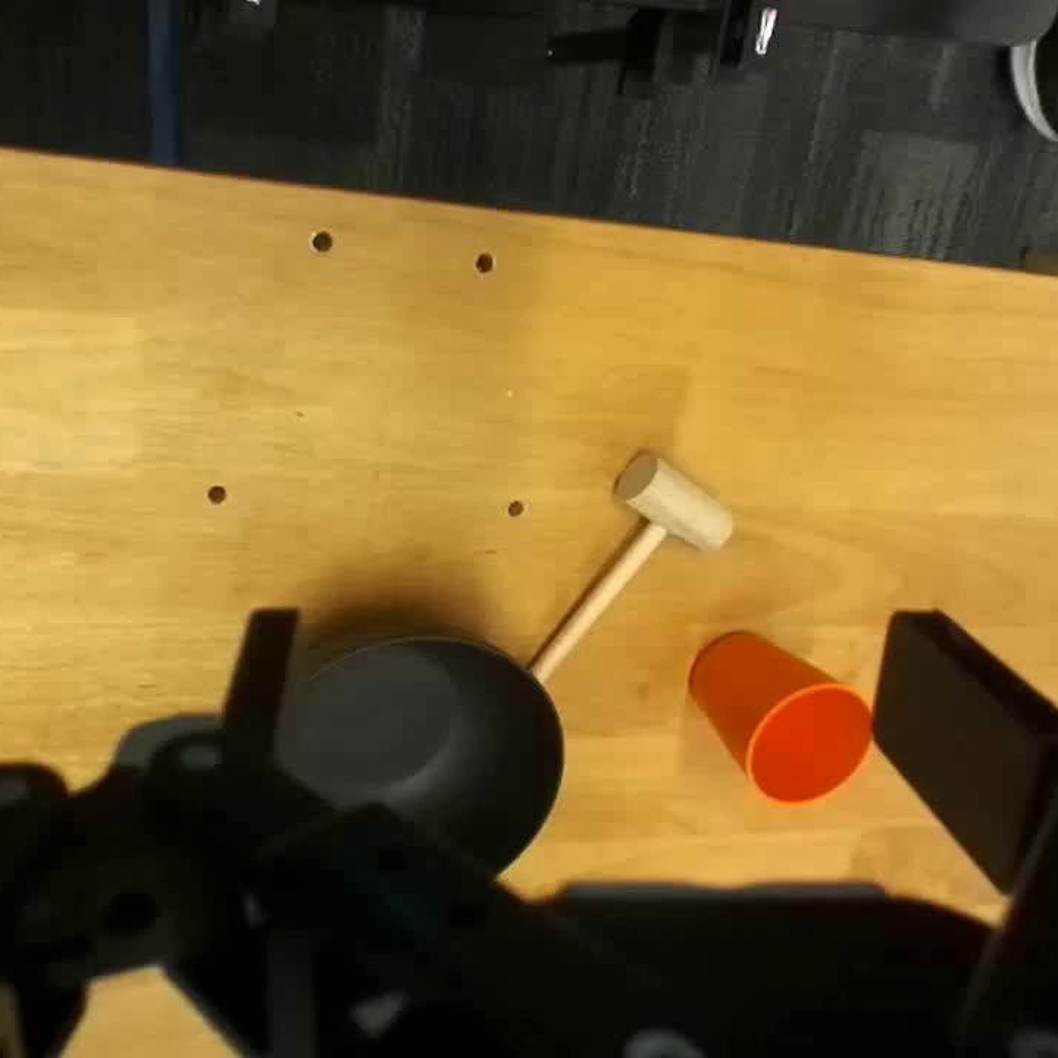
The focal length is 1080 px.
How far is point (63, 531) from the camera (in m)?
0.531
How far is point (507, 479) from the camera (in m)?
0.575
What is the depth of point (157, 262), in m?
0.495
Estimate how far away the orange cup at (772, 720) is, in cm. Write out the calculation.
Physical span ≈ 10.7 cm
Edge pixels: (691, 672), (854, 769)
Apparent span = sqrt((854 - 691)^2 + (769 - 672)^2) = 190 px
Distance from the camera = focal length * physical span / apparent span = 1080 * 10.7 / 190 = 60.8 cm
